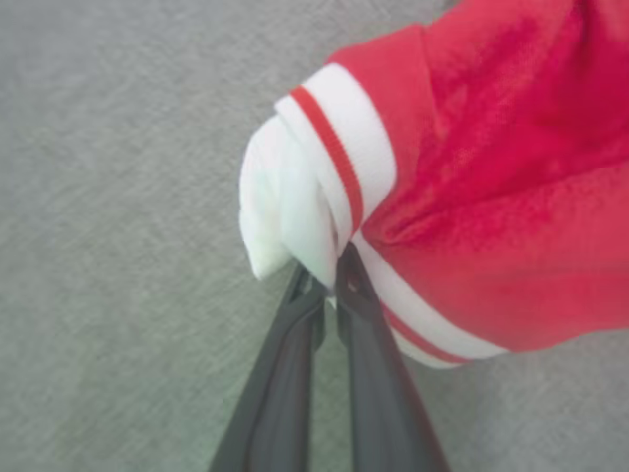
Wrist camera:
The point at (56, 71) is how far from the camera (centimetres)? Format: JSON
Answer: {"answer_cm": 14.7}
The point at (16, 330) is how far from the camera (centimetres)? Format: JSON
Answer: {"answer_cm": 12.5}
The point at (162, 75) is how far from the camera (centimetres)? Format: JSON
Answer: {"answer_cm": 13.6}
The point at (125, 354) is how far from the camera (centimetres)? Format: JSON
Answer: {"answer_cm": 11.7}
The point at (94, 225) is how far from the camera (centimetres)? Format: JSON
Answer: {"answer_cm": 12.8}
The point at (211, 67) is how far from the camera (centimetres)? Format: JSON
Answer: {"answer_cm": 13.2}
